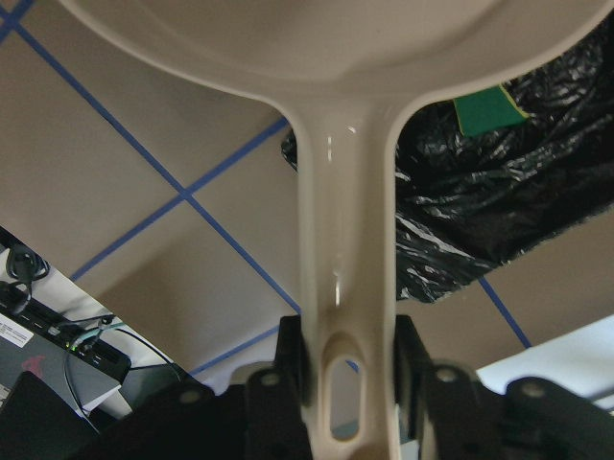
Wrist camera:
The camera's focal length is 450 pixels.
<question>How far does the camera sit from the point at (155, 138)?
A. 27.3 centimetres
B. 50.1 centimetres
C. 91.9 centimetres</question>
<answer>B. 50.1 centimetres</answer>
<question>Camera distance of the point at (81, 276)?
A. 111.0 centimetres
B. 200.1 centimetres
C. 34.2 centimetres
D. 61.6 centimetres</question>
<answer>D. 61.6 centimetres</answer>
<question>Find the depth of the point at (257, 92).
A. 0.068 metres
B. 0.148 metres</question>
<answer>B. 0.148 metres</answer>
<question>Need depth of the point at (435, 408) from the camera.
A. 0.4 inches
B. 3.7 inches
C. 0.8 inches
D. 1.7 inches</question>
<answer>B. 3.7 inches</answer>
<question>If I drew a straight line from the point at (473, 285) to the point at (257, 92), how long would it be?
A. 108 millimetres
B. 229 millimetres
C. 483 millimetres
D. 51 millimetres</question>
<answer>C. 483 millimetres</answer>
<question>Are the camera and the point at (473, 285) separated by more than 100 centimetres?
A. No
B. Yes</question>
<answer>A. No</answer>
